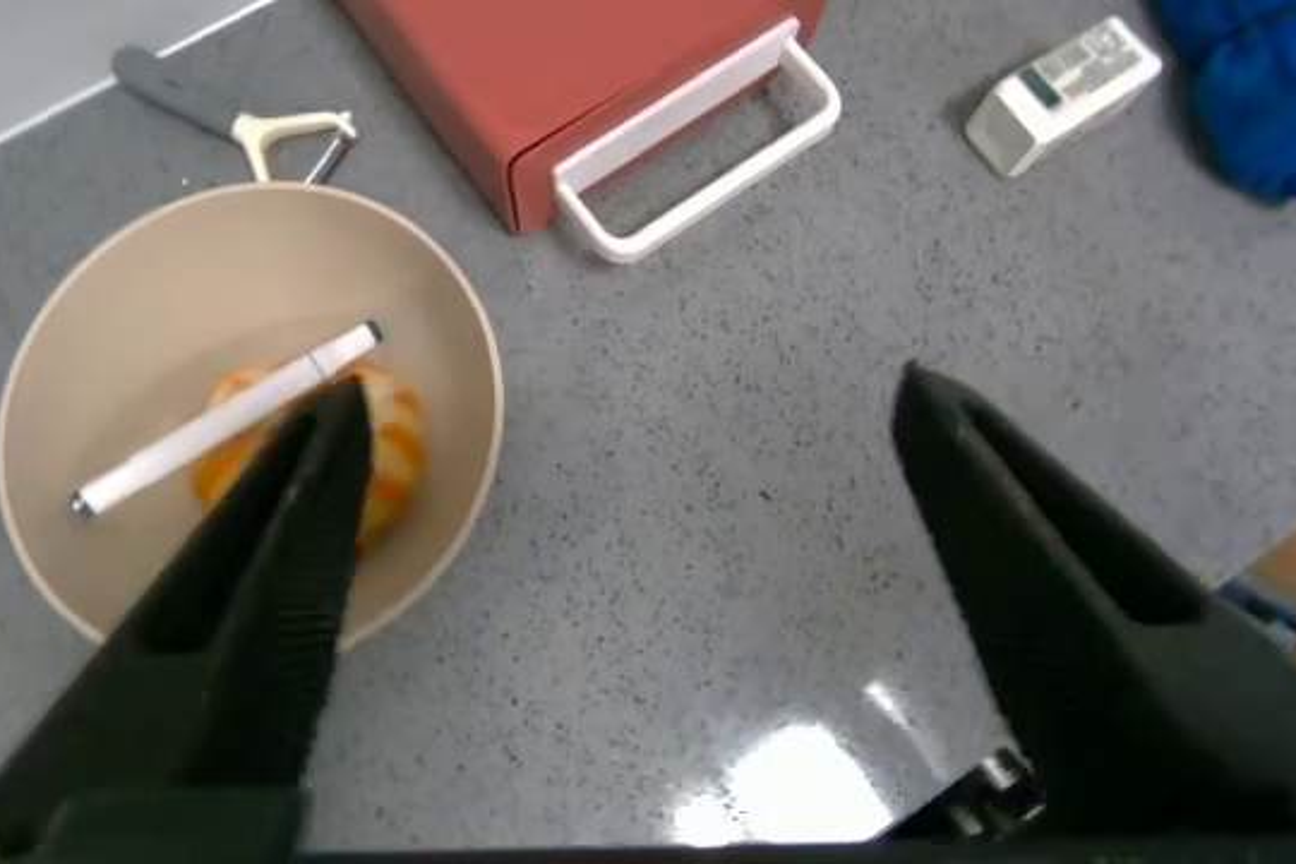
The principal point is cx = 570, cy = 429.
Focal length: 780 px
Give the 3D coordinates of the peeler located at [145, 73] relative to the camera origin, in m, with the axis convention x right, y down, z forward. [-0.238, -0.199, 0.429]
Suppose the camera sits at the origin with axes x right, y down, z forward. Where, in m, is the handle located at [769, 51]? [0.101, -0.191, 0.391]
